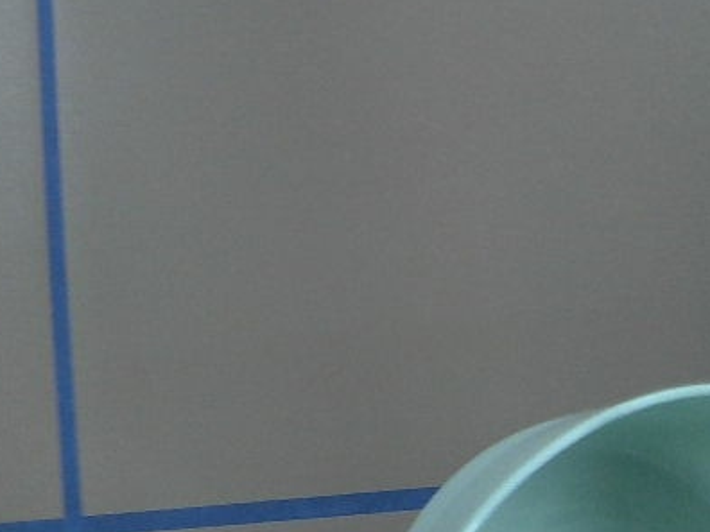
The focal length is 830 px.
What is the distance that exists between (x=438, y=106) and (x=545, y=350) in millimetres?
134

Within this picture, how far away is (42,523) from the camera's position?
418mm

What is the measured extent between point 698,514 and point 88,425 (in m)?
0.304

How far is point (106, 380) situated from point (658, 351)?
0.891 feet

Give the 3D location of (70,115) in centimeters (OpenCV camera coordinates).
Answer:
(-15.7, -8.3, 45.4)

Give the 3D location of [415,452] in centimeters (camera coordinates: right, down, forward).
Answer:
(2.9, 8.9, 40.1)

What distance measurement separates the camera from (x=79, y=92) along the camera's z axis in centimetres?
45.6

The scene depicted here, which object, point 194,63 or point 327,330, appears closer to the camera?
point 327,330

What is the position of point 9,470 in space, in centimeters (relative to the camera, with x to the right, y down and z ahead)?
(-17.8, 10.5, 42.4)

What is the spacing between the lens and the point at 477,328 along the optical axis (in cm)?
40.8

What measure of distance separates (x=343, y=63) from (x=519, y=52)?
0.297ft

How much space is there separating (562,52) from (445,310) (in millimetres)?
144

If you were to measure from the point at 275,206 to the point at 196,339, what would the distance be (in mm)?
79

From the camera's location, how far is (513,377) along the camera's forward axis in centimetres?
40.2

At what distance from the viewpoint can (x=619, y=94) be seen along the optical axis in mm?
419

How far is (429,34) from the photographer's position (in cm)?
43.6

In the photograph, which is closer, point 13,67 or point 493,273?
point 493,273

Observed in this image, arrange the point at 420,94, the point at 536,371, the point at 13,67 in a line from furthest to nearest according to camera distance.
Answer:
1. the point at 13,67
2. the point at 420,94
3. the point at 536,371

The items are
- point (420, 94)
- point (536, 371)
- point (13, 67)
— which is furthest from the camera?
point (13, 67)

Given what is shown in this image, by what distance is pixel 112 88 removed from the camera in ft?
1.489

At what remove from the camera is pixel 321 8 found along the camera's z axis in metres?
0.447

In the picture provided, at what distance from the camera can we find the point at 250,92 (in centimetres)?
44.3
